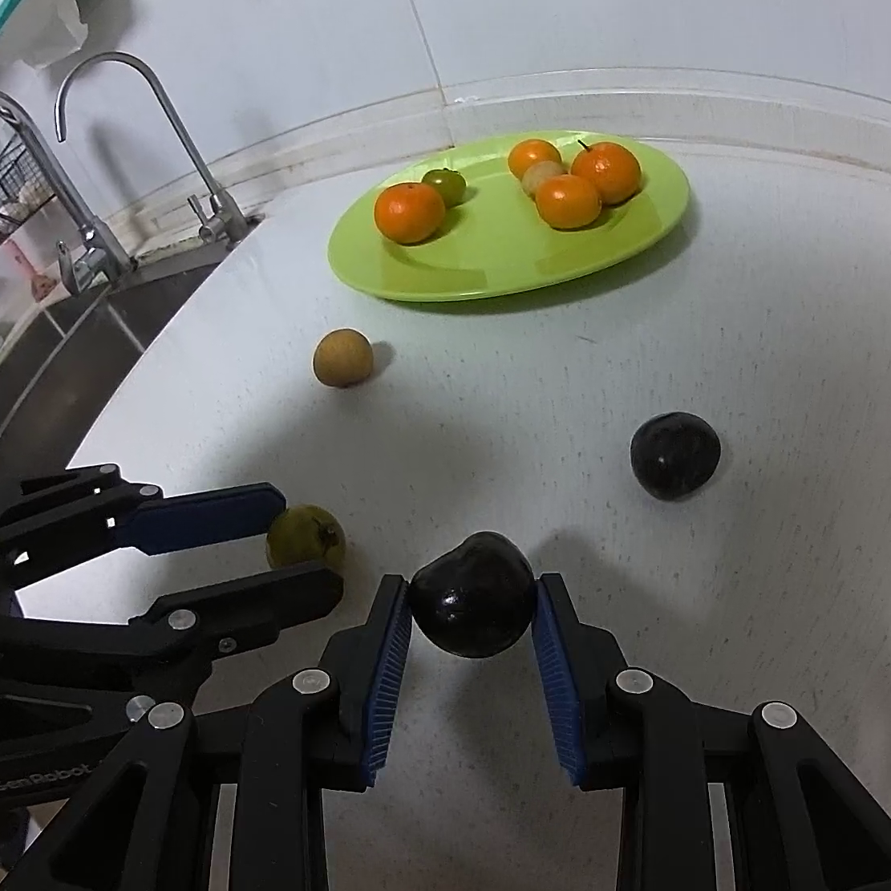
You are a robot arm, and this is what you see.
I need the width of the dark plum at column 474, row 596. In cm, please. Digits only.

2.9

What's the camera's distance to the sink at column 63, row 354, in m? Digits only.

0.482

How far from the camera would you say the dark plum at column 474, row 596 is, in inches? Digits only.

4.2

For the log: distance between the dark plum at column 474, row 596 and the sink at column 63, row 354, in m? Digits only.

0.681

